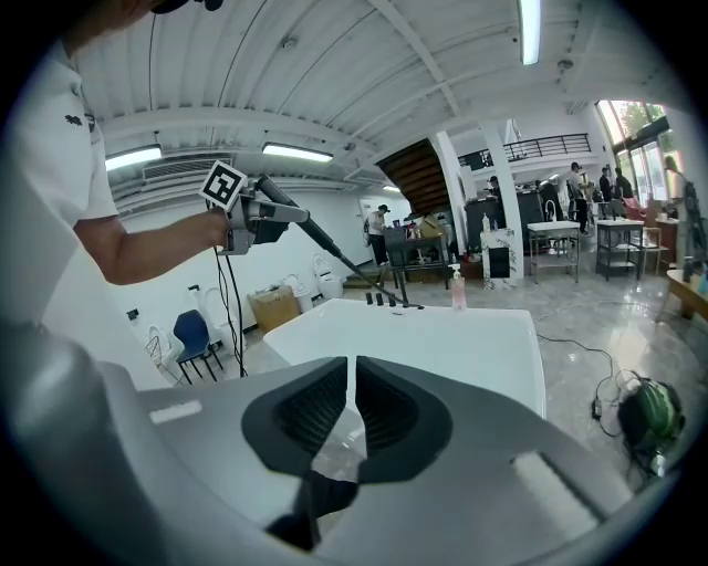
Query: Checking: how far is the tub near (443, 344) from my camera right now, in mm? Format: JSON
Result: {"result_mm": 633}
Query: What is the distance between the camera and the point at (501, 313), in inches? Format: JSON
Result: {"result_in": 25.8}
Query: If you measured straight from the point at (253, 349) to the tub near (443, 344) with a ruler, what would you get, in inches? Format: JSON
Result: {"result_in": 93.4}
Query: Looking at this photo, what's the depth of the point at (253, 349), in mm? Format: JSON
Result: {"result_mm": 2020}
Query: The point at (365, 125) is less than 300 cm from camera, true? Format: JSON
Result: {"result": true}
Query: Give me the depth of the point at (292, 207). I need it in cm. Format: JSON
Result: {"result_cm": 26.6}
